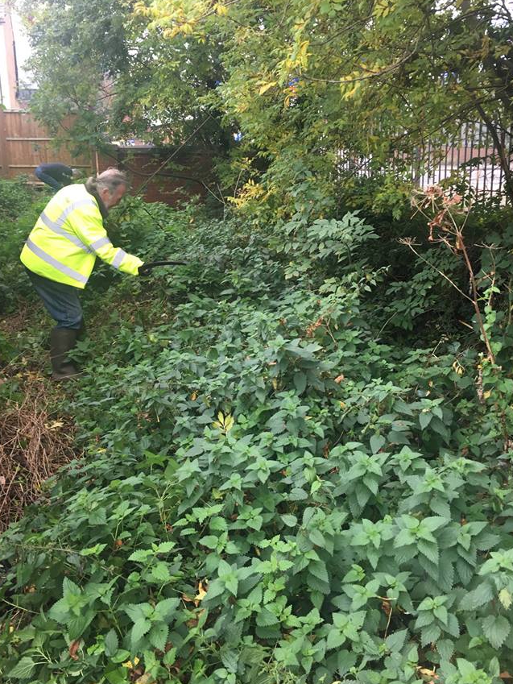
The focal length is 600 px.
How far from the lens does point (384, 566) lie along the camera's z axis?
87.8 inches

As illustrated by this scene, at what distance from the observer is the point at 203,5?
371cm

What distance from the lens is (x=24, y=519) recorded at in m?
2.94

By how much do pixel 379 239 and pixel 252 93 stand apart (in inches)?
82.1

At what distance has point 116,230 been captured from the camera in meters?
6.80

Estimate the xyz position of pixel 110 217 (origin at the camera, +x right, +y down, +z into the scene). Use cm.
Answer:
(-167, -143, 680)

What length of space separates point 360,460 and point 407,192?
262 cm

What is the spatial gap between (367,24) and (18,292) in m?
4.32

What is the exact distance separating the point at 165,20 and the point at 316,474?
9.65 feet

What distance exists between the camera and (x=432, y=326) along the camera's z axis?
5172 mm

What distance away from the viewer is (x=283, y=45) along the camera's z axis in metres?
4.45

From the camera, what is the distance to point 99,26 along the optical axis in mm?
10004

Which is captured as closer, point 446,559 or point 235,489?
point 446,559

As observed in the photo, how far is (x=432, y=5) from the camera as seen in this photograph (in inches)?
157

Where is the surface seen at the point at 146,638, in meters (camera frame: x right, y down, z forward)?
(-0.38, 1.03, 2.11)

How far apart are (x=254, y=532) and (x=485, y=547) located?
2.91 ft

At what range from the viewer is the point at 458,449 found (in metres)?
2.99

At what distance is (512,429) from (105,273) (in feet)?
15.4

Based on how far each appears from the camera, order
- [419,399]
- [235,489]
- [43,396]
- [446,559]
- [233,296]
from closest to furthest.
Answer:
[446,559], [235,489], [419,399], [43,396], [233,296]

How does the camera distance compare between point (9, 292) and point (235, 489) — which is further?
point (9, 292)

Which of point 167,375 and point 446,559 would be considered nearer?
point 446,559

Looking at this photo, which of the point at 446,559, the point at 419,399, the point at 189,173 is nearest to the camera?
the point at 446,559

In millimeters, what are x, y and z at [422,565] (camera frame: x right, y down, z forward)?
(583, 783, 2139)
